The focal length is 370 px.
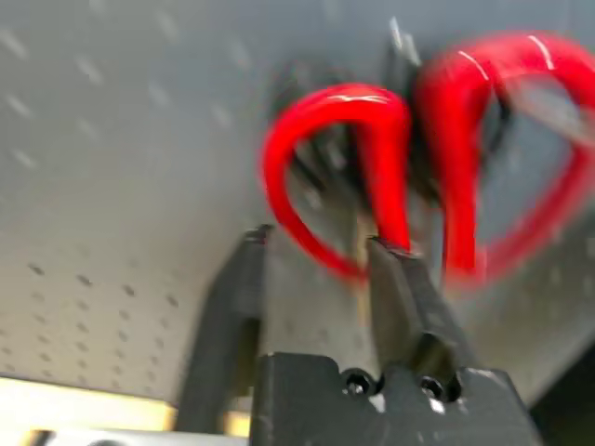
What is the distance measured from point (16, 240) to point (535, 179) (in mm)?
239

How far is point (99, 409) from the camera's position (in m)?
0.272

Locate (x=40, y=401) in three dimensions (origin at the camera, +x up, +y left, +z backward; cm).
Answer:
(-12.9, 18.5, -26.4)

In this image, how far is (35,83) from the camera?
0.128 m

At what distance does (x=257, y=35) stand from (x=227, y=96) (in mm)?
24

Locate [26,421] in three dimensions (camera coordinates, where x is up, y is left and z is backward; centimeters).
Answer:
(-14.3, 19.5, -26.4)

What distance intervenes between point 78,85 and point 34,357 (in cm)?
19.7

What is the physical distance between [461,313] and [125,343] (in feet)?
0.678

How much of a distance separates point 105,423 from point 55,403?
0.038 metres

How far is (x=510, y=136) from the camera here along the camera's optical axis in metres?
0.142

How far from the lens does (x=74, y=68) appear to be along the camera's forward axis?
0.125 meters

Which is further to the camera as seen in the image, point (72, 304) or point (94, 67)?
point (72, 304)

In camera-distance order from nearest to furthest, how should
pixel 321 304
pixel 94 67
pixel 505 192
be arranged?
pixel 94 67
pixel 505 192
pixel 321 304

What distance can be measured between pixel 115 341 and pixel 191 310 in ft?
0.197

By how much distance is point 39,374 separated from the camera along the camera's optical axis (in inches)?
9.83

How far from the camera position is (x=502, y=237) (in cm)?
17.6

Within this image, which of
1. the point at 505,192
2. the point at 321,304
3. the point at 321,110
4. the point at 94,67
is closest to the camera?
the point at 321,110

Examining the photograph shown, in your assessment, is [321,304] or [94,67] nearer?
[94,67]

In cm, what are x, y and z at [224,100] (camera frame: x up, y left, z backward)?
(4.5, 2.6, -13.3)

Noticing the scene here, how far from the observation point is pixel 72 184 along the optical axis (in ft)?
0.506

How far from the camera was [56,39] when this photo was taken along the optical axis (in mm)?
119

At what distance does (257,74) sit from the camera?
0.417 feet

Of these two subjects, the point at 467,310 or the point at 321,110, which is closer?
the point at 321,110
